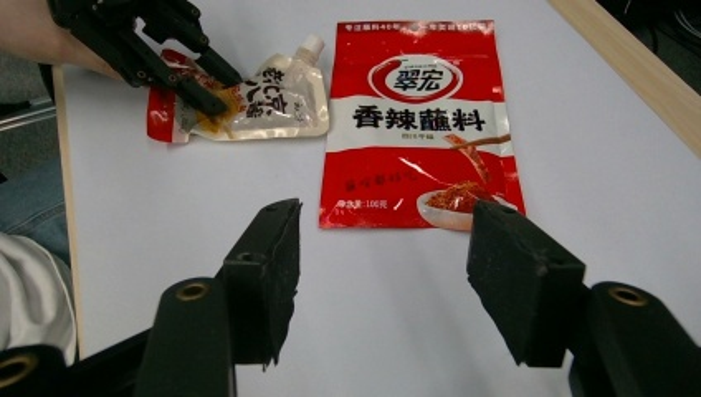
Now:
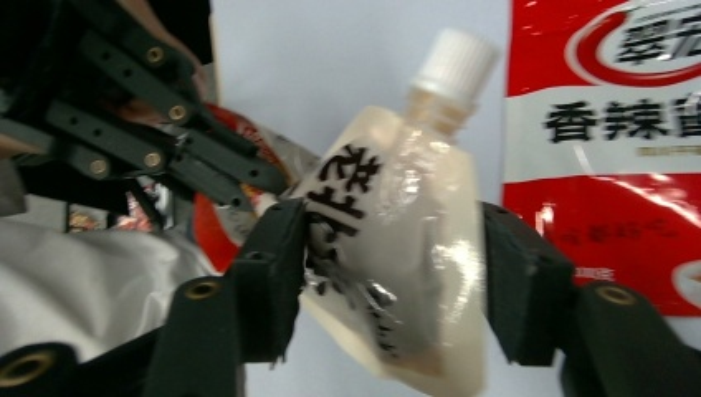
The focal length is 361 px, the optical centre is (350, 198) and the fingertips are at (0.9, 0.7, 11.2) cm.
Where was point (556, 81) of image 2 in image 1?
[361, 92]
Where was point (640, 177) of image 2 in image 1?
[402, 149]
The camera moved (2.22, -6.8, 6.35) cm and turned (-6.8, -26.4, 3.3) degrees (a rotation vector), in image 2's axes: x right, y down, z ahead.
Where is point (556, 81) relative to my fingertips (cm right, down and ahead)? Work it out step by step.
In image 1: (361, 92)
Lens distortion: small
Without the rotation = (361, 92) rotated by (6.8, 26.4, -3.3) degrees = (539, 19)
Parallax in y = 19 − 81 = -62 px
Pixels from centre = 19 − 198 = -179 px
Depth = (focal length × move down − pixels from centre × move ahead) / parallax = (361 × (-6.8) − (-179) × 6.35) / (-62) = (-2454.8 − (-1136.65)) / (-62) = -1318.15 / (-62) = 21.3 cm
Right of the camera ≈ 12.3 cm
Down from the camera ≈ -7.0 cm
Offset = (right, down, depth) − fingertips = (12.3, -7.0, 21.3) − (0.9, 0.7, 11.2) = (11.4, -7.7, 10.1) cm
Would the fingertips close on that exact spot? no
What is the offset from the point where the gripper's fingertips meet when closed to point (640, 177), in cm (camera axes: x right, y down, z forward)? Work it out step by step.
In image 1: (402, 149)
Lens distortion: small
Without the rotation = (402, 149) rotated by (6.8, 26.4, -3.3) degrees = (598, 80)
Parallax in y = 80 − 177 = -97 px
Pixels from centre = 80 − 198 = -118 px
Depth = (focal length × move down − pixels from centre × move ahead) / parallax = (361 × (-6.8) − (-118) × 6.35) / (-97) = (-2454.8 − (-749.3)) / (-97) = -1705.5 / (-97) = 17.6 cm
Right of the camera = (x − centre x) × depth / focal length = (640 − 350) × 17.6 / 361 = 14.1 cm
Down from the camera = (y − centre y) × depth / focal length = (177 − 198) × 17.6 / 361 = -1.0 cm
Offset = (right, down, depth) − fingertips = (14.1, -1.0, 17.6) − (0.9, 0.7, 11.2) = (13.2, -1.7, 6.4) cm
Would the fingertips close on that exact spot? no
